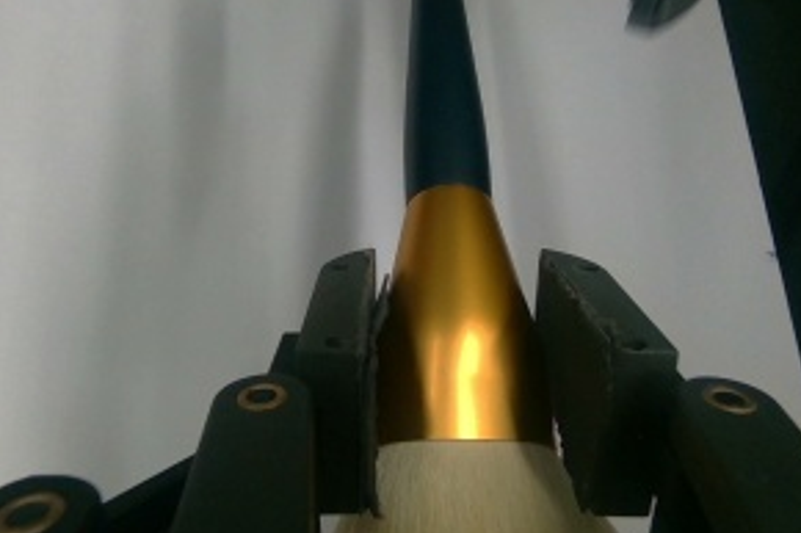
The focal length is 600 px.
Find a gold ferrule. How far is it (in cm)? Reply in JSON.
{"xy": [459, 376], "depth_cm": 7.4}
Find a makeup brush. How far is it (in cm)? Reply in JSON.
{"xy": [481, 528], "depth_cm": 6.3}
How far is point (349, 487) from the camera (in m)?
0.068
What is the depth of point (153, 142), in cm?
21.8
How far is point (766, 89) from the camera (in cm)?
32.5
